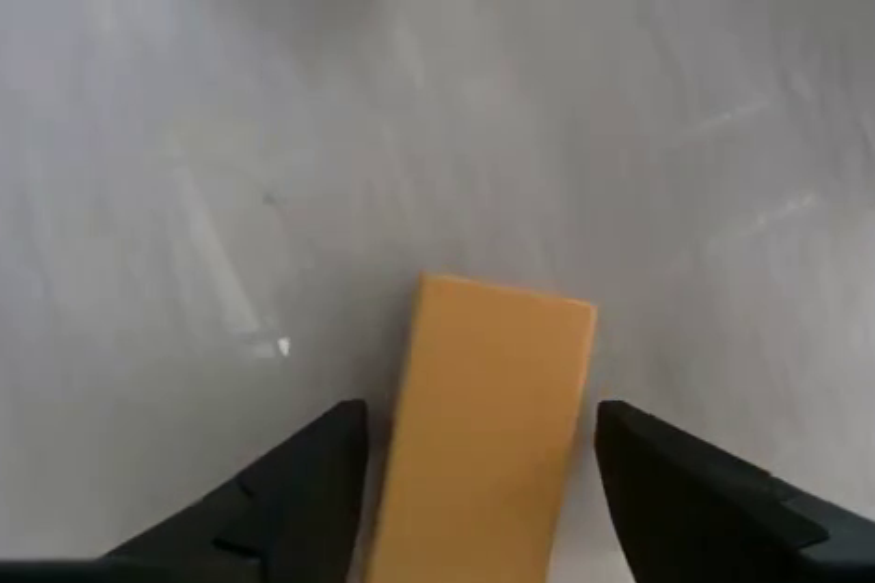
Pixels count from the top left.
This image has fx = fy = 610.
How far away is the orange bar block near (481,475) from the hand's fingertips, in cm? 1.7 centimeters.
